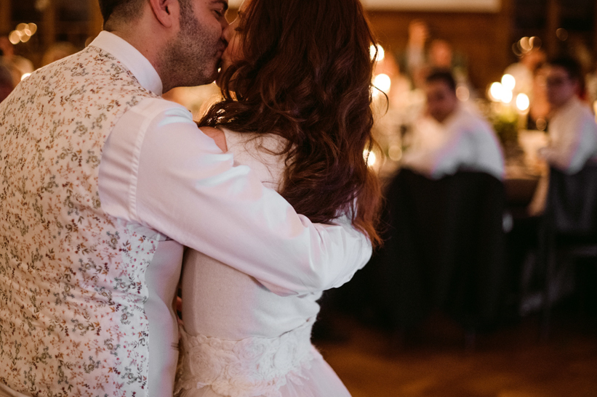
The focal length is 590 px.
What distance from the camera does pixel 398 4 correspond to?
9181 millimetres

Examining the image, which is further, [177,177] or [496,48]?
[496,48]

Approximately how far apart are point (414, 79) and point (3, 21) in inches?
261

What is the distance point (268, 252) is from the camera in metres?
0.98

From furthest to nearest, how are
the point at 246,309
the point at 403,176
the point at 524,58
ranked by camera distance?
1. the point at 524,58
2. the point at 403,176
3. the point at 246,309

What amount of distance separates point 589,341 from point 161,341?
11.0 feet

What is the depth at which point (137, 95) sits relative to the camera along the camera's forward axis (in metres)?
0.98

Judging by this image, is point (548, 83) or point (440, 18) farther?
point (440, 18)

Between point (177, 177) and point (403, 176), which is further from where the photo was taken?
point (403, 176)

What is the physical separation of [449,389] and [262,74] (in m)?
2.28

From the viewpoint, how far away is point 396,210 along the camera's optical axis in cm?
333

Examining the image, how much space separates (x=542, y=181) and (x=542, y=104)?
1.65 m

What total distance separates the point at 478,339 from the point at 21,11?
914 centimetres

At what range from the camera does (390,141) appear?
4.92 metres

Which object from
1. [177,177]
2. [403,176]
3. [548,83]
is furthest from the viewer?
[548,83]

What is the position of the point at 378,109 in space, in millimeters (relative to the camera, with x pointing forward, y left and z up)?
(1367, -183, 205)

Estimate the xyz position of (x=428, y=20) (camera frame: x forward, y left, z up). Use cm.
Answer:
(920, -200, 274)

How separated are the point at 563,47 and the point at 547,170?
21.0ft

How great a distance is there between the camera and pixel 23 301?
1020 millimetres

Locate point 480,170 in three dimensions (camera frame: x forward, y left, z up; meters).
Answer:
(3.34, -1.02, 0.15)

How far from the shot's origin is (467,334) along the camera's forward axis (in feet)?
11.3

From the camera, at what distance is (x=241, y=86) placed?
3.96 feet

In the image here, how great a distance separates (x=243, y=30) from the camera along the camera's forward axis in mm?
1189
